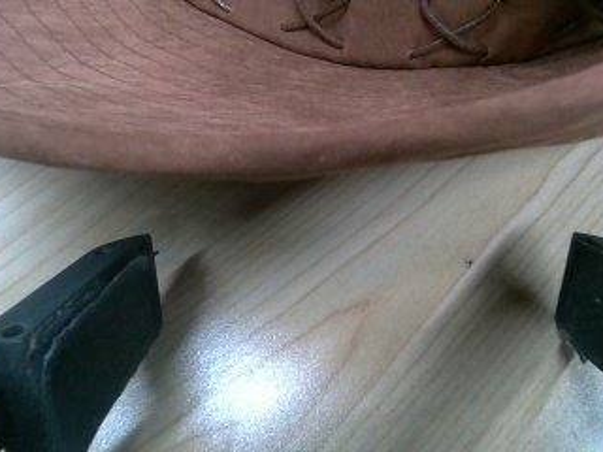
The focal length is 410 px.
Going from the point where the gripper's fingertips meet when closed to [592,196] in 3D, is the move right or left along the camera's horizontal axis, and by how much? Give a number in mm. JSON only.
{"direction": "right", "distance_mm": 76}

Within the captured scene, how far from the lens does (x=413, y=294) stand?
0.371ft

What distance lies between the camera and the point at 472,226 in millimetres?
120

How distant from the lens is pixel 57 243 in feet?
0.402

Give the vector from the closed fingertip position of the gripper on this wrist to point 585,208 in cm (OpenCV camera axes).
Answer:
(7.3, -1.3, 0.8)

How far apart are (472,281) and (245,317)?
6.4cm

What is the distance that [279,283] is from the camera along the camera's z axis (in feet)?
0.380

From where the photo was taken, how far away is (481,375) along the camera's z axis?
0.104m

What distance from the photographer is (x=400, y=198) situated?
0.411ft

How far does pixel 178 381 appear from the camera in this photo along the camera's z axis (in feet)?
0.348

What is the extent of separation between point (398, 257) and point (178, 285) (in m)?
0.063

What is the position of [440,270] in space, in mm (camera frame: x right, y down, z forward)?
(40, 13, 116)

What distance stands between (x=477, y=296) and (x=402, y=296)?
2.1cm

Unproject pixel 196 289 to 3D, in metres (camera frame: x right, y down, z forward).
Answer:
(-0.029, 0.018, 0.116)

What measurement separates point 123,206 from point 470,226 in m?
0.105

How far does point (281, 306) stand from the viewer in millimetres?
113

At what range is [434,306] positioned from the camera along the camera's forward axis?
0.366 feet

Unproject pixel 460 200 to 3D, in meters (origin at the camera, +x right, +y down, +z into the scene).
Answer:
(0.049, -0.008, 0.124)

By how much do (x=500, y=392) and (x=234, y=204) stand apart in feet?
0.294

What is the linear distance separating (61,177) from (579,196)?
0.162 meters

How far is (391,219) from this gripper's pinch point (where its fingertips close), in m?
0.019
